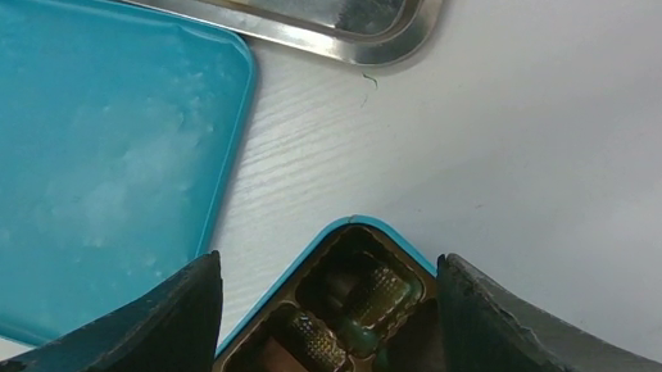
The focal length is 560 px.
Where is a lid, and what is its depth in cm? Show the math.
Pixel: (50, 190)
Opposite edges: (5, 336), (110, 1)
Size in pixels = √((110 − 5)² + (336 − 1)²) = 351 px
Real size ≈ 19.1 cm
Depth = focal length × real size ÷ size in pixels = 560 × 19.1 ÷ 351 = 30.5 cm
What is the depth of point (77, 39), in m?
0.31
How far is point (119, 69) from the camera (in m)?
0.31
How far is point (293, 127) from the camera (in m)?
0.29
